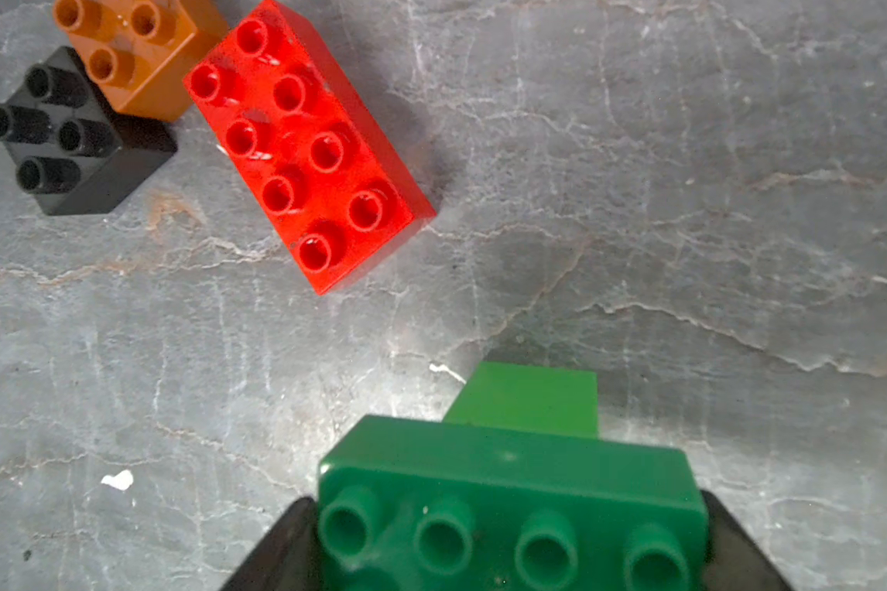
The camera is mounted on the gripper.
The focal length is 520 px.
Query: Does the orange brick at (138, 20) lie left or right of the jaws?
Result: Left, judging by the image.
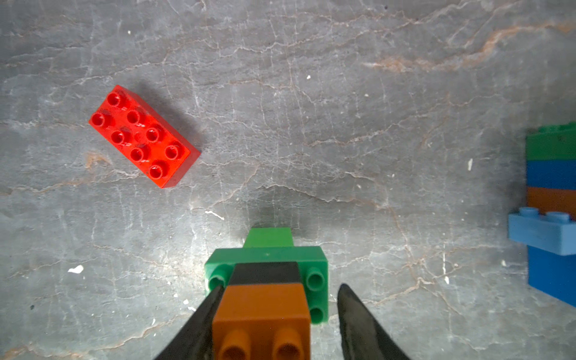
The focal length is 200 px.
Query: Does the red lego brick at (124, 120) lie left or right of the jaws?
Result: Left, judging by the image.
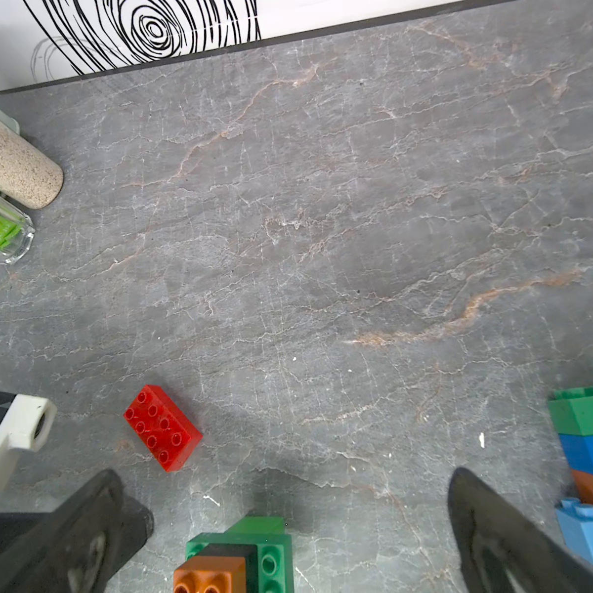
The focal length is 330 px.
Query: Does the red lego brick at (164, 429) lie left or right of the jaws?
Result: Left, judging by the image.
